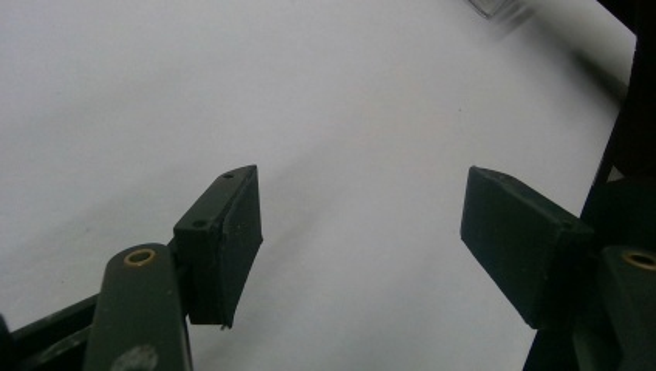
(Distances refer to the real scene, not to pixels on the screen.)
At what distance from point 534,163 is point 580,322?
209 millimetres

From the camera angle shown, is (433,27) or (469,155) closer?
(469,155)

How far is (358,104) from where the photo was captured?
210mm

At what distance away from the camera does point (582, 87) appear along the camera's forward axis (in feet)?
1.063

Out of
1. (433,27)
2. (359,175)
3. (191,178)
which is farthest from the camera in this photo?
(433,27)

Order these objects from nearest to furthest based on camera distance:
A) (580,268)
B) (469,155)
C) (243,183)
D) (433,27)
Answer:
(580,268) < (243,183) < (469,155) < (433,27)

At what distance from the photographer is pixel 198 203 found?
8.0 cm

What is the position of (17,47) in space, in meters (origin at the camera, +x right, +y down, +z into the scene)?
(-0.140, -0.063, 0.151)

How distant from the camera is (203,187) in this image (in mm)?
153

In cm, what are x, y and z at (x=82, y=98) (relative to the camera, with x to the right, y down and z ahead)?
(-11.2, -4.0, 15.1)

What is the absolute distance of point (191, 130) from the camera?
0.163 m

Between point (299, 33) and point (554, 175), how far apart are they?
0.212 metres

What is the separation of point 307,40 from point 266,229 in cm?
13.1

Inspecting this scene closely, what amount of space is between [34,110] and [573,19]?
498mm

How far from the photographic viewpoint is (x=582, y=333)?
6.9 centimetres

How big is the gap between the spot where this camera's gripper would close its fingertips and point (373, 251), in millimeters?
68

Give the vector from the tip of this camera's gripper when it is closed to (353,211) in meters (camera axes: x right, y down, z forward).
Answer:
(0.003, 0.011, 0.064)

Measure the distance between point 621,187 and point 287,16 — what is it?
11.52 inches

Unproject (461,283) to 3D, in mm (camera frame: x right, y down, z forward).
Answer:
(72, 53, 181)

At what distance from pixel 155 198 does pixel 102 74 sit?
0.069m

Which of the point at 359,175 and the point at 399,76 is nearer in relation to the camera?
the point at 359,175

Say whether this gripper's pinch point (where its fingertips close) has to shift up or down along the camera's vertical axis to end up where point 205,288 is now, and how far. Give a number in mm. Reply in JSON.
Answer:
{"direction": "down", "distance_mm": 20}

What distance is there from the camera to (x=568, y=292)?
2.88 inches

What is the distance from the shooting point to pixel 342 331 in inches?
5.84

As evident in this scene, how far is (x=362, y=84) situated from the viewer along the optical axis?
0.219 meters

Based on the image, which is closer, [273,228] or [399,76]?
[273,228]

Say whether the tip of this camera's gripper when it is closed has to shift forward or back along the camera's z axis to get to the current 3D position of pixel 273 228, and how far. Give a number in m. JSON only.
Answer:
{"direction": "forward", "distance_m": 0.045}
